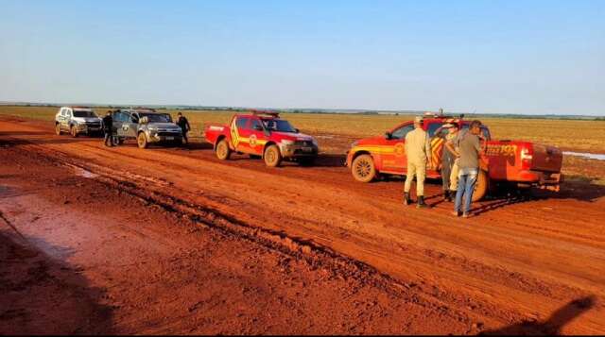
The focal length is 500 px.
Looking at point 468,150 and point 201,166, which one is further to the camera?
point 201,166

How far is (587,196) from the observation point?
12.3m

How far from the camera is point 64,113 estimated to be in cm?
2975

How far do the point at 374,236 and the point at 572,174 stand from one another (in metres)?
13.1

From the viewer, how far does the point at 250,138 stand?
17344 mm

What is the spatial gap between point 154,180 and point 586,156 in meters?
23.5

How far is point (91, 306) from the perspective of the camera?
4746 millimetres

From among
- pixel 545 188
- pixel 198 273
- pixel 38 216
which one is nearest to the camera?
pixel 198 273

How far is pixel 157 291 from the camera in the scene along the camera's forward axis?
5.17 meters

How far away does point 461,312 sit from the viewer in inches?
190

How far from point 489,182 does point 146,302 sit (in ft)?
26.8

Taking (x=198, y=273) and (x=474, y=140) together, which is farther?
(x=474, y=140)

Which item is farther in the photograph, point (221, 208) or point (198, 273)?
point (221, 208)

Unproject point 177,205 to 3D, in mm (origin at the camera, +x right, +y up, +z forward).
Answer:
(-2407, -708, 9531)

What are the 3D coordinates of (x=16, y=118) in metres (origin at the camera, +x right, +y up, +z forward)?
(-32.51, 5.70, 56.41)

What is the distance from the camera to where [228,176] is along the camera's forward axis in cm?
1376

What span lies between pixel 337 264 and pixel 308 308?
1398 millimetres

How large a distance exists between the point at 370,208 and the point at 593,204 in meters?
5.36

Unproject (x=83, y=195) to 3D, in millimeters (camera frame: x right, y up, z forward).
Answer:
(-4573, -573, 10367)

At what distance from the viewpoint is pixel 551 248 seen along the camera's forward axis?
740cm

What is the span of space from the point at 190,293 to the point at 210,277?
1.67ft

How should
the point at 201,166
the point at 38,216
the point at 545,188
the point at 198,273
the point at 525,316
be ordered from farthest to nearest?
the point at 201,166
the point at 545,188
the point at 38,216
the point at 198,273
the point at 525,316

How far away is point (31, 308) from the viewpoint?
15.5 feet
